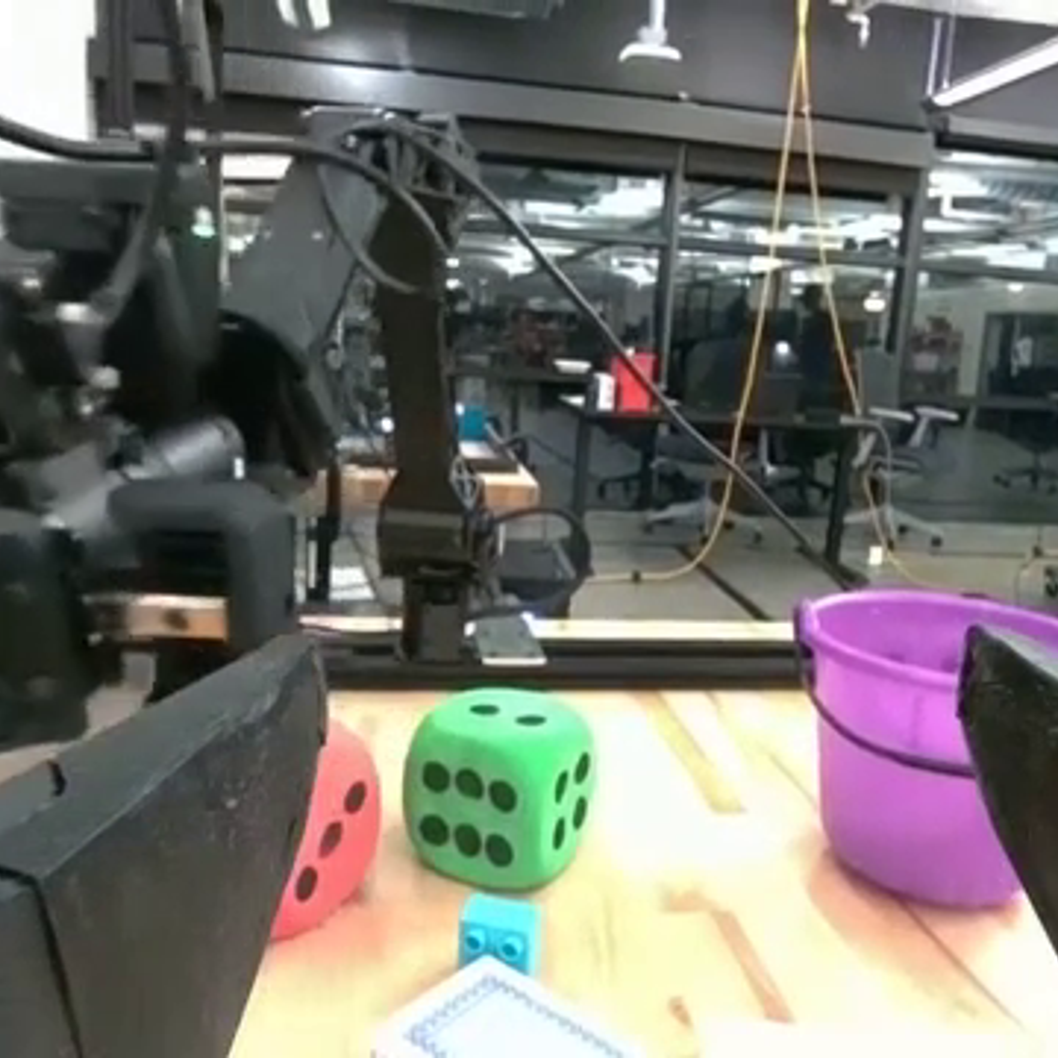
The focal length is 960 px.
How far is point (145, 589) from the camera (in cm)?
22.4
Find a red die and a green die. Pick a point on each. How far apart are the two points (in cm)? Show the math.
Red die: pixel (336, 850), depth ≈ 44.1 cm
Green die: pixel (501, 753), depth ≈ 46.4 cm
Difference in the image plane ≈ 8.4 cm
Depth difference = 46.4 - 44.1 = 2.3 cm
Total distance = √(difference in the image plane² + depth difference²) = √(8.4² + 2.3²) = 8.7 cm
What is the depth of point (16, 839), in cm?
6.3
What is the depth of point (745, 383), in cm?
396.0
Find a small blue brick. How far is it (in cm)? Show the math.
Location: (501, 924)
Edge pixels: (459, 928), (538, 938)
Span in pixels = √((538 - 459)² + (938 - 928)²) = 80 px
Physical span ≈ 3.3 cm
Depth = focal length · physical span / span in pixels = 960 · 3.3 / 80 = 39.6 cm
